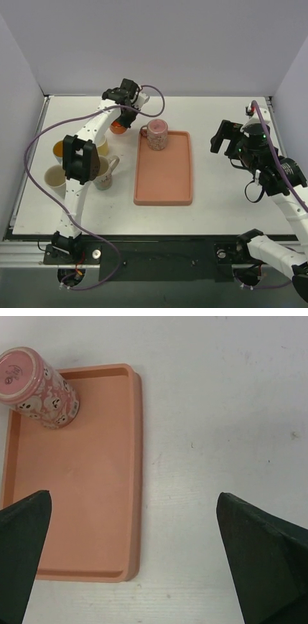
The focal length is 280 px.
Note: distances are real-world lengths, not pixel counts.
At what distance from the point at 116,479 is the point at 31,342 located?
0.34 meters

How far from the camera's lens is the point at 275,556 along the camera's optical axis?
0.295 ft

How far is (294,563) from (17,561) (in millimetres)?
95

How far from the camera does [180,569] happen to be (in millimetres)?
412

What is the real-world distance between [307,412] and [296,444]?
49 mm

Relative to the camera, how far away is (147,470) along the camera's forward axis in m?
0.45

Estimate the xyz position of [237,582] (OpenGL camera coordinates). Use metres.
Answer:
(0.035, -0.048, -0.123)

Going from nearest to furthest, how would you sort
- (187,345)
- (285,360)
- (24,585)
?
(24,585) → (285,360) → (187,345)

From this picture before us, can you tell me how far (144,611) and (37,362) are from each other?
14.90 inches

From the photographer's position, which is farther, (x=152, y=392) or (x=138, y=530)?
(x=152, y=392)

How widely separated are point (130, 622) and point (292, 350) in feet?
1.54

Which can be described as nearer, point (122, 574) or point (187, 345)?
point (122, 574)

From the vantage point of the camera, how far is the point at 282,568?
86 millimetres

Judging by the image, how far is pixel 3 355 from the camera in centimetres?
37.4

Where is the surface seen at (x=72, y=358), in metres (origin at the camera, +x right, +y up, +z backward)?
(-0.150, 0.205, -0.507)

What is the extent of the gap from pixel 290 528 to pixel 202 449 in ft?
1.12

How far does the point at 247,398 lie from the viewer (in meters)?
0.43

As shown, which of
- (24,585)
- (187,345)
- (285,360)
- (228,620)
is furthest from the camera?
(187,345)

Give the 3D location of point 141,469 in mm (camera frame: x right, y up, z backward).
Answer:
(-19, 1, -443)

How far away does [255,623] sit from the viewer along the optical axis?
105mm

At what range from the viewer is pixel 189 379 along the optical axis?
455 millimetres

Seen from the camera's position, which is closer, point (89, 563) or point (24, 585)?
point (24, 585)

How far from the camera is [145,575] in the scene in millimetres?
421
